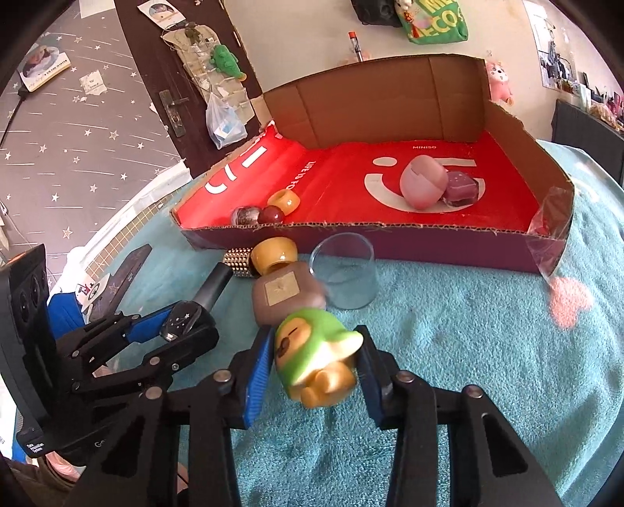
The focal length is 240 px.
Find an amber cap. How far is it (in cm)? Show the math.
Position in the image: (273, 256)
Edge pixels: (252, 263), (295, 243)
Apparent size = √((295 − 252)² + (263 − 243)²) = 47 px
Real size ≈ 3.6 cm
Depth = focal length × real size / apparent size = 240 × 3.6 / 47 = 18.4 cm
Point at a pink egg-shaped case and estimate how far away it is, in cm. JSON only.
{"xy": [422, 181], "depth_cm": 17.0}
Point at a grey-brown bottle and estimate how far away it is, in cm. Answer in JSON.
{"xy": [287, 296], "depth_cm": 15.2}
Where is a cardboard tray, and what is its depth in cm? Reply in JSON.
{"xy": [390, 242], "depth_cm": 14.5}
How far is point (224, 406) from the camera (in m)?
0.066
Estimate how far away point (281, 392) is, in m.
0.124
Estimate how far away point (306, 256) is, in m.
0.196
